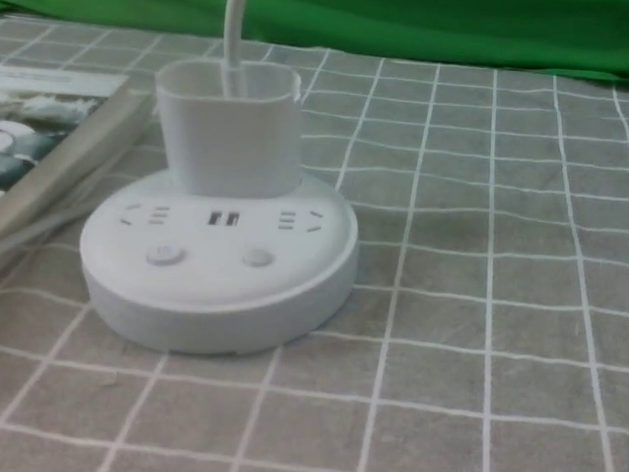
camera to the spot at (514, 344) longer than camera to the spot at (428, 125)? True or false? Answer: false
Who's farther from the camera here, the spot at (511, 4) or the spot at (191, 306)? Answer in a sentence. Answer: Of the spot at (511, 4) and the spot at (191, 306), the one sitting further away is the spot at (511, 4).
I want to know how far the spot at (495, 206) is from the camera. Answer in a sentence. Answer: The scene depth at the spot at (495, 206) is 0.454 metres.
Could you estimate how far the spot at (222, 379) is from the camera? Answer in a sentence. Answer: The depth of the spot at (222, 379) is 0.337 metres.
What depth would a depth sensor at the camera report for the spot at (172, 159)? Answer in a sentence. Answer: The depth of the spot at (172, 159) is 0.405 metres.
